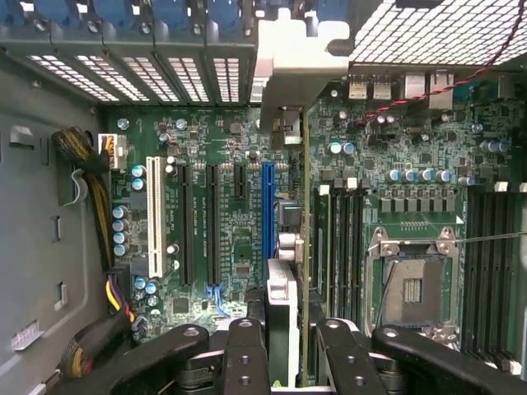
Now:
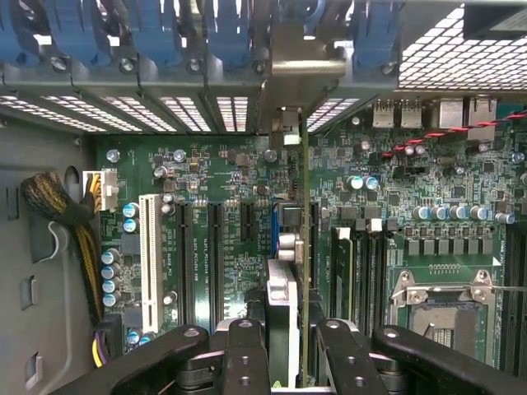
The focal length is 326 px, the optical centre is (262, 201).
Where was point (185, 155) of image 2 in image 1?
[186, 124]
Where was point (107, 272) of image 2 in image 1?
[117, 225]
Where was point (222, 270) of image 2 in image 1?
[218, 225]
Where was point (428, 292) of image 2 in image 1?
[399, 245]
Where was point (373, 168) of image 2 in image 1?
[351, 136]
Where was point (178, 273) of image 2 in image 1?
[179, 228]
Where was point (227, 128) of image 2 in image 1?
[223, 99]
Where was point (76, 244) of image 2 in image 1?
[91, 199]
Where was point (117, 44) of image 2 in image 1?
[138, 12]
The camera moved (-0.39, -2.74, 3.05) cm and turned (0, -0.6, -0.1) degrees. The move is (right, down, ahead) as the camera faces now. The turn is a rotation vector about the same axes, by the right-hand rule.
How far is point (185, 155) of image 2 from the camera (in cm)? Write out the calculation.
In image 1: (186, 124)
Lens distortion: small
Corrected for the turn = (186, 124) rotated by (0, 0.6, 0.1) degrees = (190, 124)
Shift in y = 124 − 155 = -31 px
Pixels from centre = 124 − 201 = -77 px
Depth = (focal length × move down − pixels from centre × move ahead) / shift = (326 × (-2.74) − (-77) × 3.05) / (-31) = (-893.24 − (-234.85)) / (-31) = -658.39 / (-31) = 21.2 cm
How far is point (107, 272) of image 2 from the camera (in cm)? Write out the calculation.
In image 1: (117, 225)
Lens distortion: small
Corrected for the turn = (117, 225) rotated by (0, 0.6, 0.1) degrees = (121, 225)
Shift in y = 225 − 272 = -47 px
Pixels from centre = 225 − 201 = 24 px
Depth = (focal length × move down − pixels from centre × move ahead) / shift = (326 × (-2.74) − 24 × 3.05) / (-47) = (-893.24 − 73.2) / (-47) = -966.44 / (-47) = 20.6 cm
